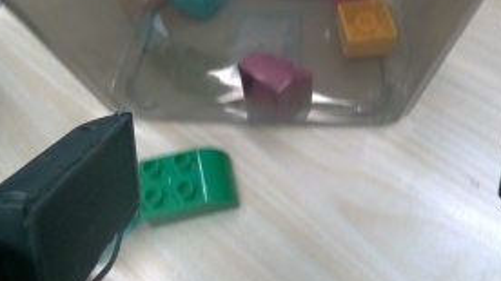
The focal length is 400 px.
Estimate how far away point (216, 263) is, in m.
0.20
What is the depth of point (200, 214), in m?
0.21
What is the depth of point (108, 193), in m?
0.07
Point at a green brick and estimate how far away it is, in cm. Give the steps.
Location: (186, 185)
Opposite edges: (177, 152), (192, 215)
Apparent size = √((192 - 177)² + (215 - 152)²) = 65 px
True size ≈ 3.4 cm
Distance from the camera = focal length × true size / apparent size = 400 × 3.4 / 65 = 20.9 cm
